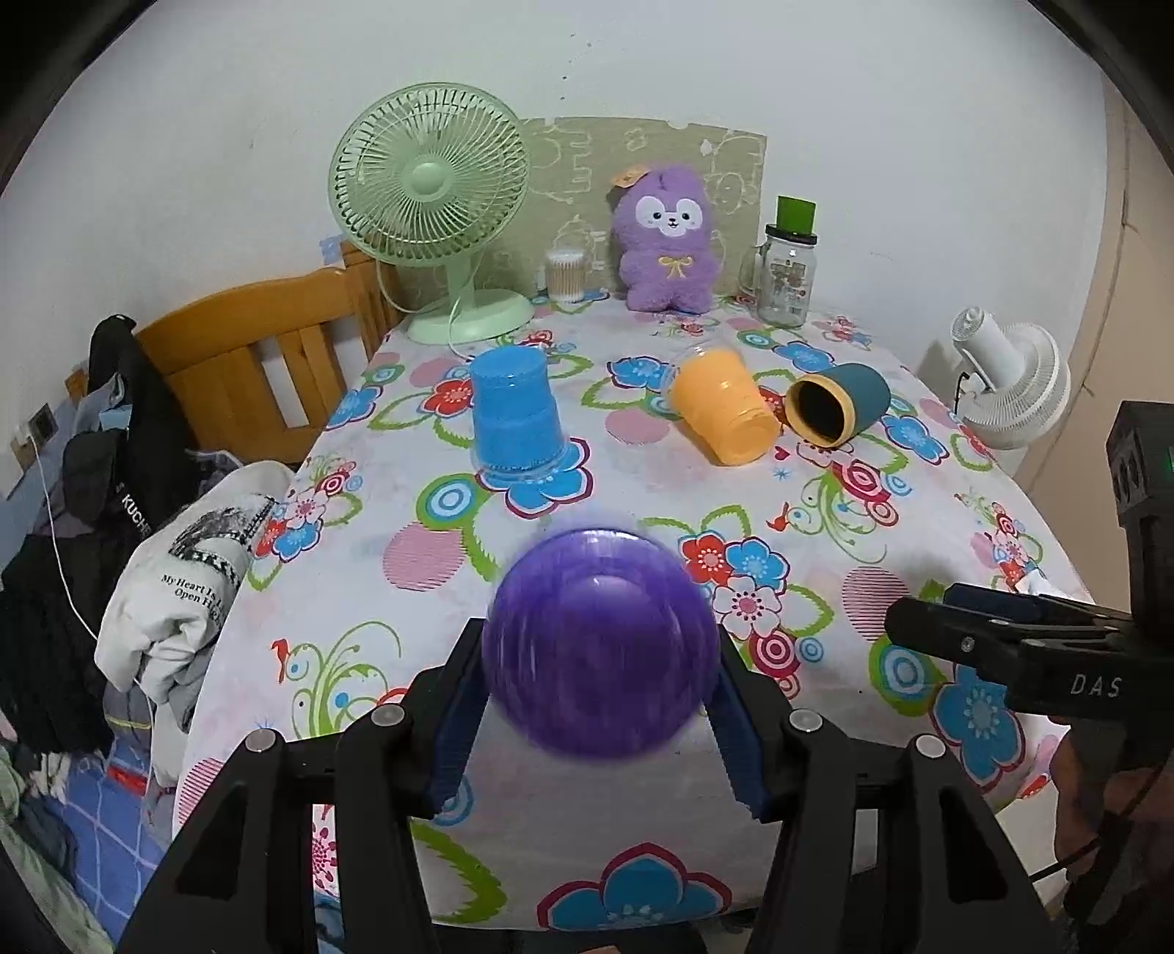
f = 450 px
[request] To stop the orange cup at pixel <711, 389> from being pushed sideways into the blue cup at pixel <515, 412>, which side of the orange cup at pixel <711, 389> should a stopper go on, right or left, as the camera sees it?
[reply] left
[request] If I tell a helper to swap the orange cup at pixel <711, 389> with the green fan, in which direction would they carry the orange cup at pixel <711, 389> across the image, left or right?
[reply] left
